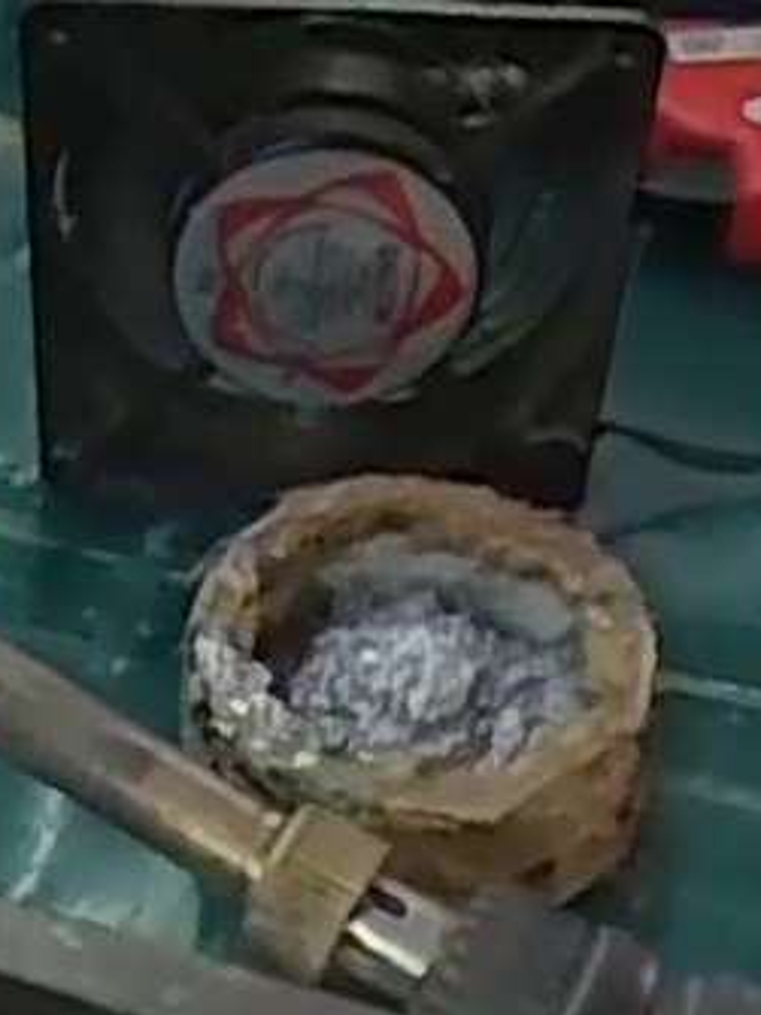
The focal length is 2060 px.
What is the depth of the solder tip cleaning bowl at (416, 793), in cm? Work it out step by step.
Edge pixels: (181, 680), (654, 680)
Real size ≈ 8.7 cm
Apparent size = 654 - 181 = 473 px
Depth = focal length * real size / apparent size = 2060 * 8.7 / 473 = 37.9 cm
